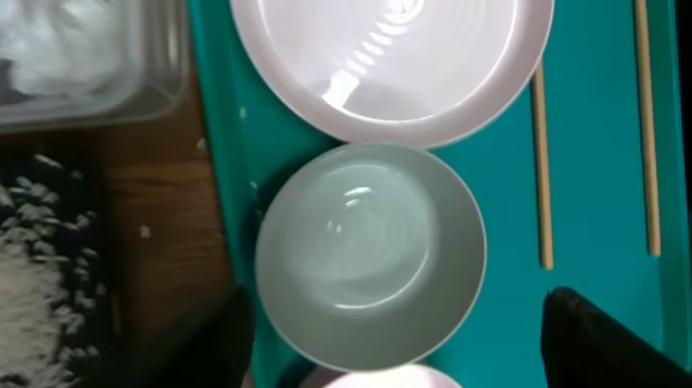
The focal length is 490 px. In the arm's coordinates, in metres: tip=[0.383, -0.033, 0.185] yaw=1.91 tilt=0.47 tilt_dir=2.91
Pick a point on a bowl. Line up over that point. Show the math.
Bowl: at (371, 240)
Where the gripper would land: (314, 176)
Offset right in the picture ≈ 0.036 m
Offset up in the picture ≈ -0.042 m
Picture right, in the arm's axes = (cos(yaw), sin(yaw)) = (cos(1.91), sin(1.91)) = (-0.333, 0.943)
Picture up, in the arm's axes = (-sin(yaw), cos(yaw)) = (-0.943, -0.333)
Move = offset right × picture right + offset up × picture up = 0.036 × (-0.333, 0.943) + (-0.042) × (-0.943, -0.333) = (0.028, 0.048) m
Target = tip + move = (0.383, -0.033) + (0.028, 0.048) = (0.411, 0.015) m
Length of the move = √(0.028² + 0.048²) = 0.056 m
Lined up already (within 0.02 m)? 0.056 ≥ 0.02, so no
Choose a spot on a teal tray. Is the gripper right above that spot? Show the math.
Teal tray: at (265, 141)
Where the gripper would land: (314, 176)
Offset right in the picture ≈ -0.025 m
Offset up in the picture ≈ 0.017 m
Picture right, in the arm's axes = (cos(yaw), sin(yaw)) = (cos(1.91), sin(1.91)) = (-0.333, 0.943)
Picture up, in the arm's axes = (-sin(yaw), cos(yaw)) = (-0.943, -0.333)
Move = offset right × picture right + offset up × picture up = -0.025 × (-0.333, 0.943) + 0.017 × (-0.943, -0.333) = (-0.008, -0.029) m
Target = tip + move = (0.383, -0.033) + (-0.008, -0.029) = (0.375, -0.062) m
Length of the move = √((-0.008)² + (-0.029)²) = 0.030 m
Lined up (within 0.02 m)? 0.030 ≥ 0.02, so no
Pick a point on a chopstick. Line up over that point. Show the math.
Chopstick: at (652, 188)
Where the gripper would land: (314, 176)
Offset right in the picture ≈ 0.239 m
Offset up in the picture ≈ -0.017 m
Picture right, in the arm's axes = (cos(yaw), sin(yaw)) = (cos(1.91), sin(1.91)) = (-0.333, 0.943)
Picture up, in the arm's axes = (-sin(yaw), cos(yaw)) = (-0.943, -0.333)
Move = offset right × picture right + offset up × picture up = 0.239 × (-0.333, 0.943) + (-0.017) × (-0.943, -0.333) = (-0.064, 0.231) m
Target = tip + move = (0.383, -0.033) + (-0.064, 0.231) = (0.319, 0.198) m
Length of the move = √((-0.064)² + 0.231²) = 0.240 m
Lined up already (within 0.02 m)? 0.240 ≥ 0.02, so no
